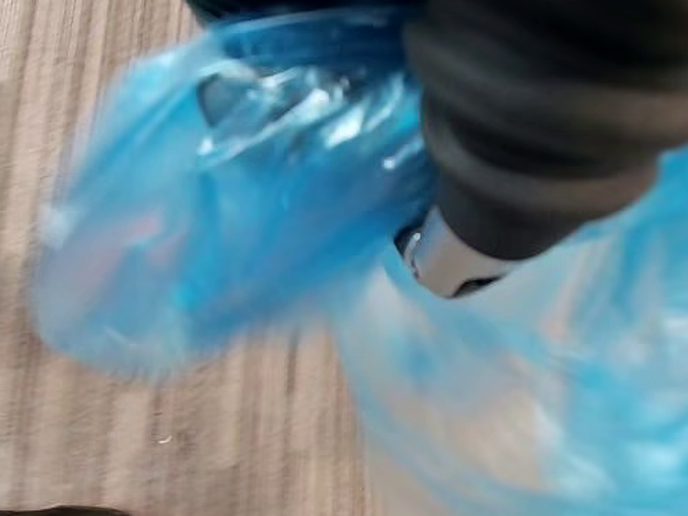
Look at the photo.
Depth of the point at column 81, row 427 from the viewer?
54.3 centimetres
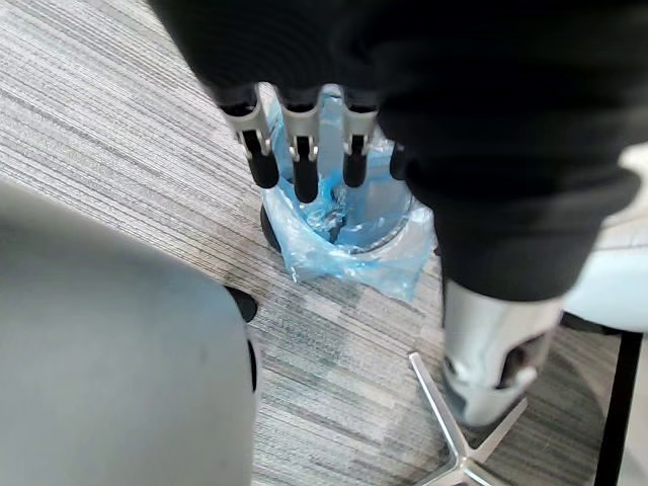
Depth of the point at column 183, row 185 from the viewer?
55.7 centimetres
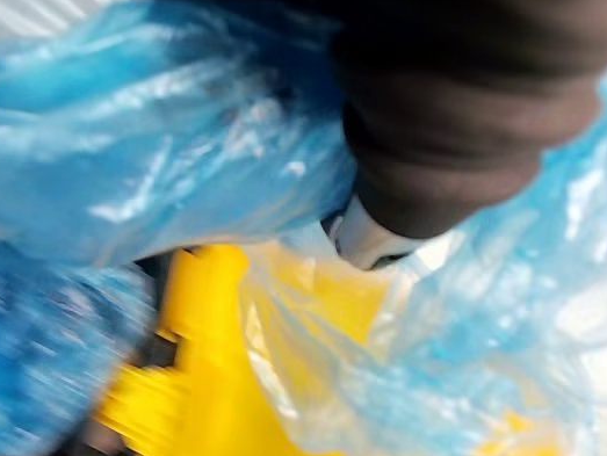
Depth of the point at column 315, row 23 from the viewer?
7.8 centimetres
